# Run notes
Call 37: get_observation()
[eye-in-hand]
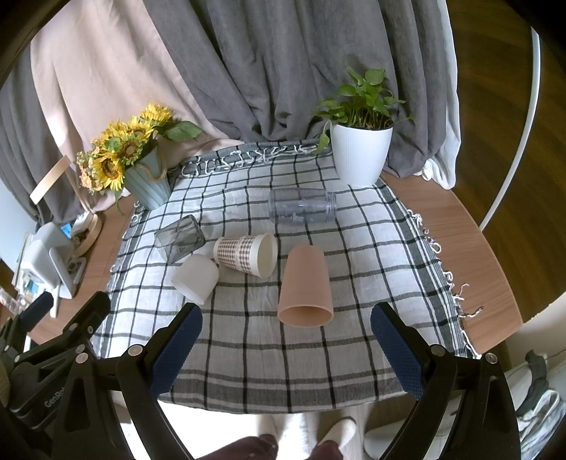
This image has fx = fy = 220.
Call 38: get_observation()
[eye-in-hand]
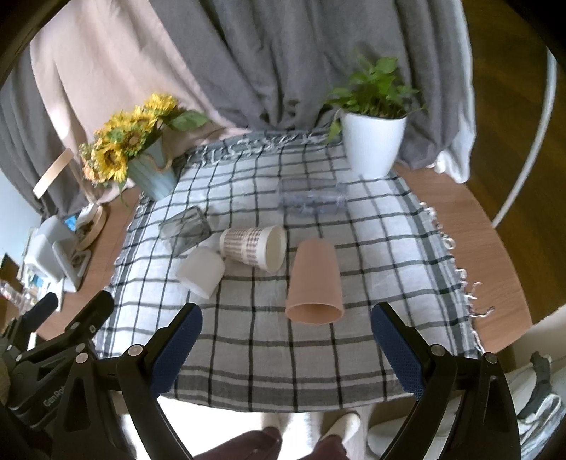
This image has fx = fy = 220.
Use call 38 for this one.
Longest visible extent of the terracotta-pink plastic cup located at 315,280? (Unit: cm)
12.0 cm
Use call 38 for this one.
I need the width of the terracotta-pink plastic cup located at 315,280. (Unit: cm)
6.5 cm
